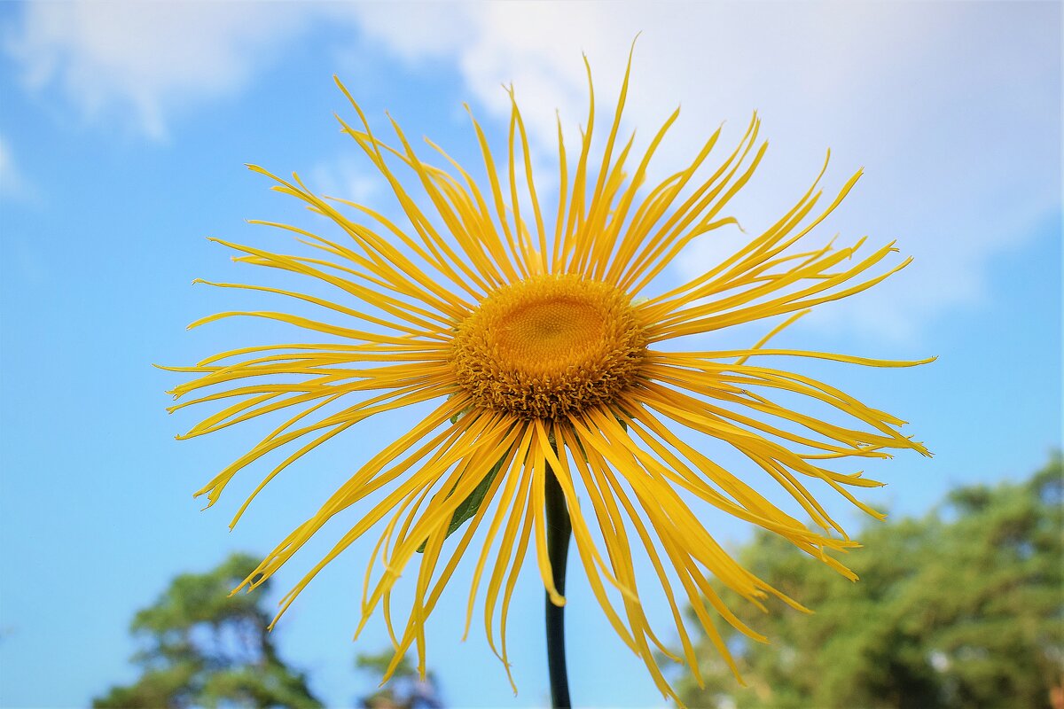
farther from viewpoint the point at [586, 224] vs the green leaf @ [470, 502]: point at [586, 224]
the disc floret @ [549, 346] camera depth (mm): 156
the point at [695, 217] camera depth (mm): 162
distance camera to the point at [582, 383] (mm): 153
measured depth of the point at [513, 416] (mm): 151
